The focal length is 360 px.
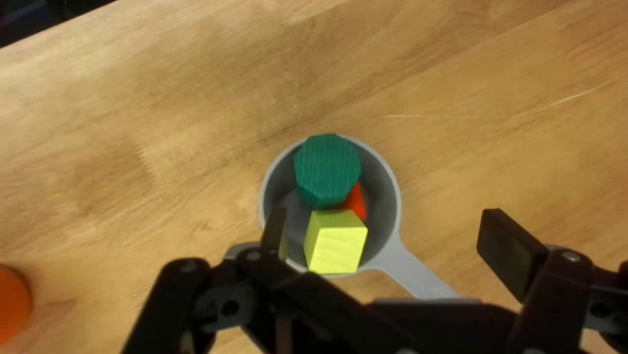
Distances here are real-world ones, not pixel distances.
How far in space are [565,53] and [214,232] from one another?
12.45 inches

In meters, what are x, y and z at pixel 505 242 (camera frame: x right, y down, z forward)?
(0.073, 0.024, 0.138)

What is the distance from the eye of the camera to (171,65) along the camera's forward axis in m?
0.269

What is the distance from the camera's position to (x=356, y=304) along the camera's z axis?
8.7cm

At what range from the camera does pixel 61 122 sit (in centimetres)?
26.0

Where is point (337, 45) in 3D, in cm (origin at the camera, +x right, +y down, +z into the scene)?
(1.7, -10.3, 28.0)

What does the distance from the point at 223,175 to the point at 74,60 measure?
0.136m

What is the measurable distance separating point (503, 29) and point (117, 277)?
0.353 m

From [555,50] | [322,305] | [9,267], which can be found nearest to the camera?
[322,305]

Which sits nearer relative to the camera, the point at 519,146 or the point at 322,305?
the point at 322,305

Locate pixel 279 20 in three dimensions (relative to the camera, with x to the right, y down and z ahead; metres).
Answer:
(-0.028, -0.122, 0.277)

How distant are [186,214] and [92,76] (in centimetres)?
12.2

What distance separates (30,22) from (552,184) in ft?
1.380

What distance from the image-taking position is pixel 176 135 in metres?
0.267

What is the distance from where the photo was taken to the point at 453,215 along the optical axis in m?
0.282

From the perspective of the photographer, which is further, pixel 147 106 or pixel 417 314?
pixel 147 106

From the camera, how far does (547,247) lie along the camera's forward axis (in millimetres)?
126

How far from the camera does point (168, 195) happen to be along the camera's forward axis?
0.264m

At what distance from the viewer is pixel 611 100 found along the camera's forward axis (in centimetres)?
29.7

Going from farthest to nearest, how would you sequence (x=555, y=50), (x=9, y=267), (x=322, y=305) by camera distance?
(x=555, y=50), (x=9, y=267), (x=322, y=305)

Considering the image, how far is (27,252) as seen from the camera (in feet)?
0.834

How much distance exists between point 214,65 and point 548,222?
0.947ft

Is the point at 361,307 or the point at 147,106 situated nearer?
the point at 361,307
